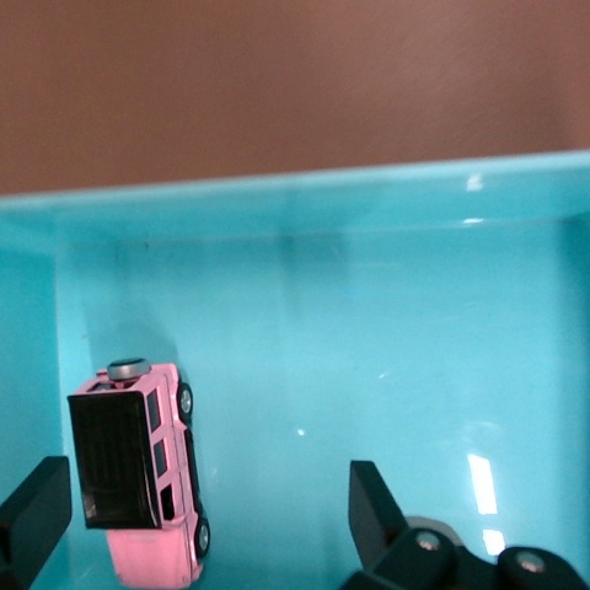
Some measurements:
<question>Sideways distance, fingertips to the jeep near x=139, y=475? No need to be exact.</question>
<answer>35 mm to the left</answer>
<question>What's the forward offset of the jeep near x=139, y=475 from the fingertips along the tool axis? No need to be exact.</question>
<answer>44 mm</answer>
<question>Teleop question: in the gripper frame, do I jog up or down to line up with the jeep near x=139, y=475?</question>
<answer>down</answer>
